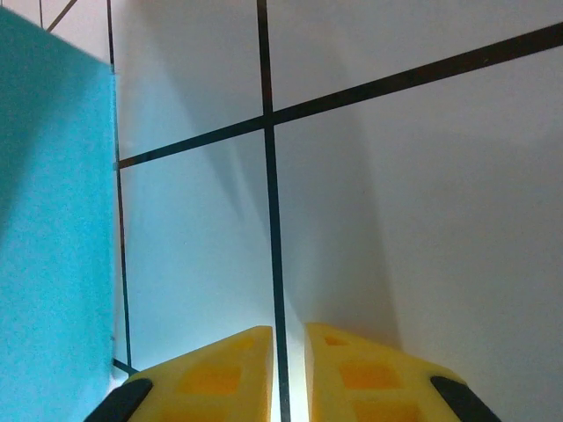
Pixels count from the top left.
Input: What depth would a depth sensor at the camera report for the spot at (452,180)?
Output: 0.07 metres.
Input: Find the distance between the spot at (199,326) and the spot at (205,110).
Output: 0.08 metres.
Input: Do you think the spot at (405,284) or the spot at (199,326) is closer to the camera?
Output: The spot at (405,284).
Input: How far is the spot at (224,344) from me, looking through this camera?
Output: 0.08 metres.
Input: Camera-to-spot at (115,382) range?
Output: 0.18 metres.
